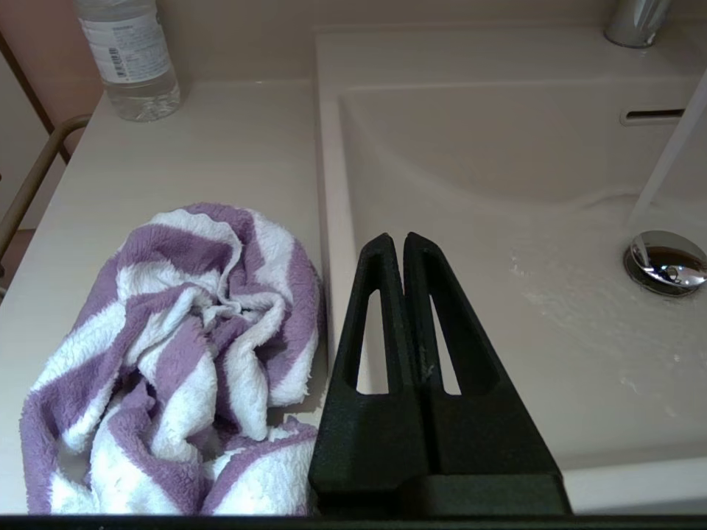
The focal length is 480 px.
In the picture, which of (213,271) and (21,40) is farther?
(21,40)

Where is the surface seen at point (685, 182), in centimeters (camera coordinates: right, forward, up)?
(32.6, 46.7, 8.1)

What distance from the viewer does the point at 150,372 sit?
0.744ft

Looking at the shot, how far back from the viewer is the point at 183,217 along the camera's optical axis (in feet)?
0.994

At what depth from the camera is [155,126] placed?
494 millimetres

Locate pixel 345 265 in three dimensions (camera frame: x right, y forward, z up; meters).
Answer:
(-0.005, 0.278, 0.000)

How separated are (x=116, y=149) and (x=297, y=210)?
20.2cm

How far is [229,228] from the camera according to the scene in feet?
1.019

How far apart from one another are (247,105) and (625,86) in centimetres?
37.2

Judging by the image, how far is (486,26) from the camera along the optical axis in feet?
1.638

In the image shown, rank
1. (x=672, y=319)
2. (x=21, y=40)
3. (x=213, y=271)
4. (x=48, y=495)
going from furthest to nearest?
(x=21, y=40) → (x=672, y=319) → (x=213, y=271) → (x=48, y=495)

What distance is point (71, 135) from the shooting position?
507 mm

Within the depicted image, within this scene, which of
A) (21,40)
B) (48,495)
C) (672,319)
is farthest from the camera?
(21,40)

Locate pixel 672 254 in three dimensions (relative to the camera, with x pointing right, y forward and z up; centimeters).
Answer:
(28.1, 41.7, 0.9)

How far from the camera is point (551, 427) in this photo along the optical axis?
1.046ft

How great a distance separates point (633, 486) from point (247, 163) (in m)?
0.384

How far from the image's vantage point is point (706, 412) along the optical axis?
1.078 feet

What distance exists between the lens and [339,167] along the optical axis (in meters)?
0.342

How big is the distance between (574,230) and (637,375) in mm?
152

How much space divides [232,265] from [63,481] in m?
0.142

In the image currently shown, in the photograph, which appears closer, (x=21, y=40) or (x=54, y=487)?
(x=54, y=487)

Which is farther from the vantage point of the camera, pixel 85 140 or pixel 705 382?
pixel 85 140

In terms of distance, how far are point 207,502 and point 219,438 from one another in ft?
0.119
